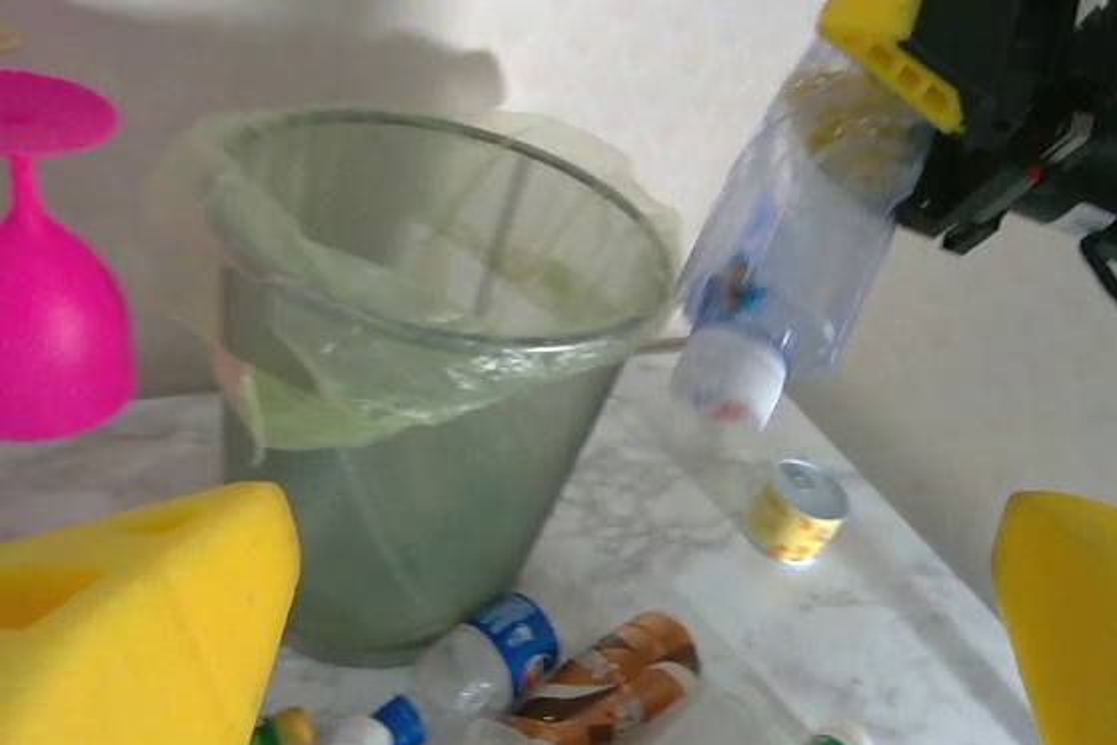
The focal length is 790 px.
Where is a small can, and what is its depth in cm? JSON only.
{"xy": [794, 512], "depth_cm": 67.2}
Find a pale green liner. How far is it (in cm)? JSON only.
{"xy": [320, 386], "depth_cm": 34.5}
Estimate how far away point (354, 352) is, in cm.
33.2
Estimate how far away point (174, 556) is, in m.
0.073
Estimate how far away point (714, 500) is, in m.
0.739
